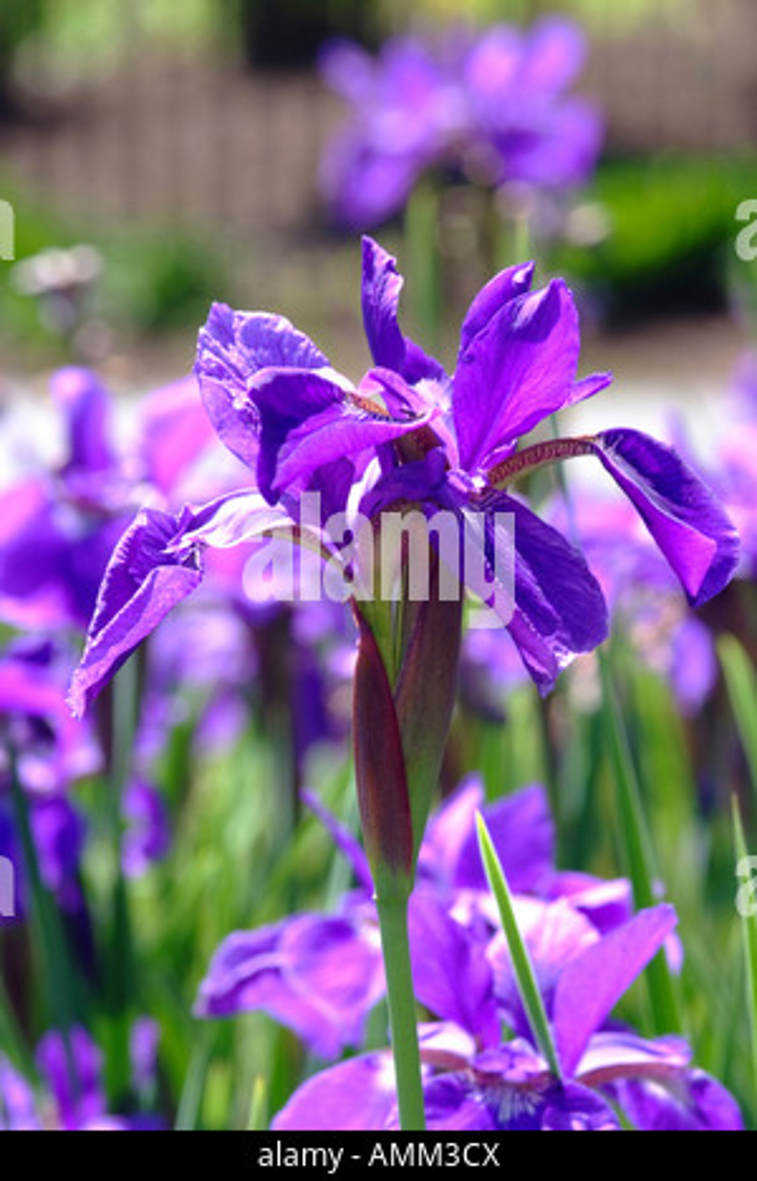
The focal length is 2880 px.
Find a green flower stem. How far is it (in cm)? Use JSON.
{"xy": [402, 1008], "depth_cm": 38.1}
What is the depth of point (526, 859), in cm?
50.9
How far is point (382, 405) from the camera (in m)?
0.399
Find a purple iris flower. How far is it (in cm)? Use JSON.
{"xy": [415, 463], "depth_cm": 38.9}
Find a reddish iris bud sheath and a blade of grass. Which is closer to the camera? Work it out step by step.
Reddish iris bud sheath: pixel (427, 697), depth ≈ 39.1 cm
Blade of grass: pixel (634, 846), depth ≈ 49.0 cm
Comparison: 39.1 < 49.0
Closer: reddish iris bud sheath
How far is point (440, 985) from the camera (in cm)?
45.2
